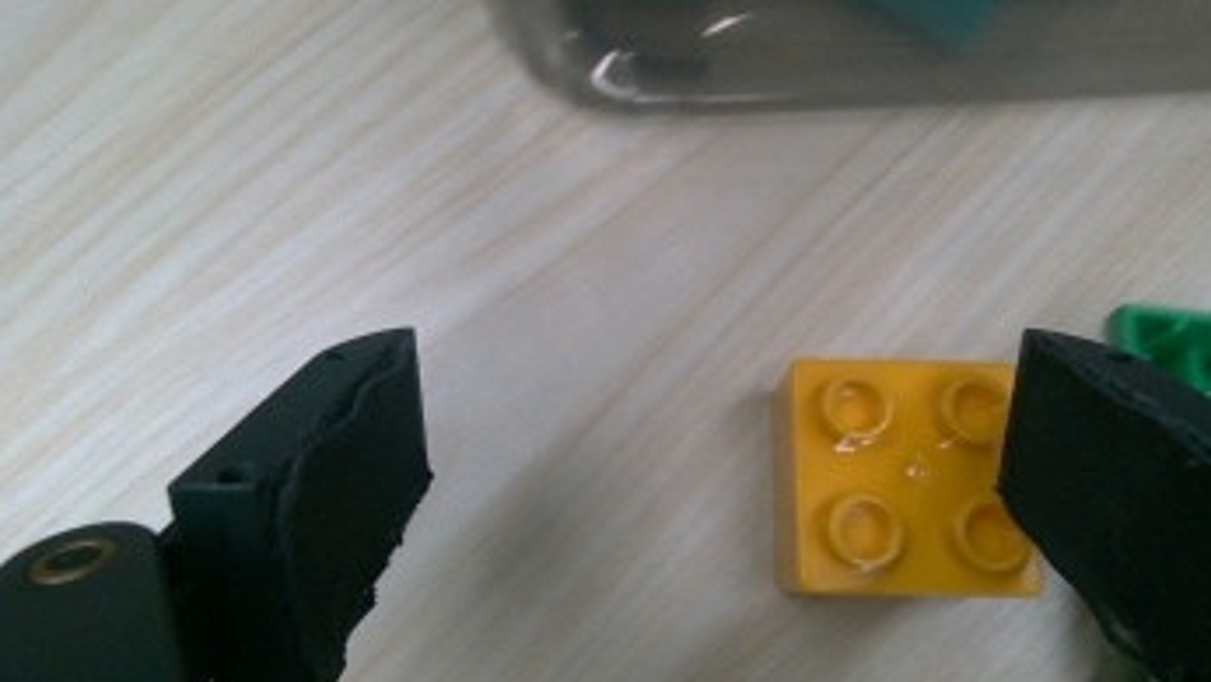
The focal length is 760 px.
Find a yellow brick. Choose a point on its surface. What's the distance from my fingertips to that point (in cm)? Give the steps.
Where the fingertips would meet: at (712, 386), depth ≈ 11.4 cm
Yellow brick: at (897, 526), depth ≈ 9.8 cm
Ahead = object depth - fingertip depth = 9.8 - 11.4 = -1.6 cm
Right of the fingertips ≈ 2.3 cm
Down from the fingertips ≈ 1.7 cm
Total distance = √(ahead² + right² + down²) = √((-1.6)² + 2.3² + 1.7²) = 3.3 cm
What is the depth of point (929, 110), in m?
0.142
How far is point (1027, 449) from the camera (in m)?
0.085
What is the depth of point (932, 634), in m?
0.113
